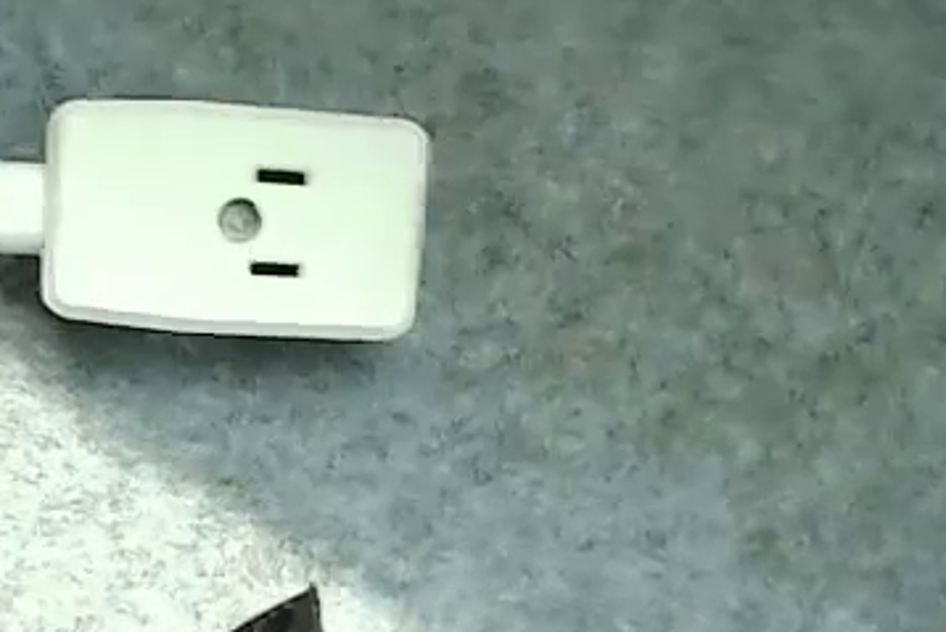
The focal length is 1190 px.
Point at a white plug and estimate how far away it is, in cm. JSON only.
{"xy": [233, 220], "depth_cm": 15.6}
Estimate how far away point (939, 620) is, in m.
0.200
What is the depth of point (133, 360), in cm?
17.8
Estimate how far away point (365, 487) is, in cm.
18.6
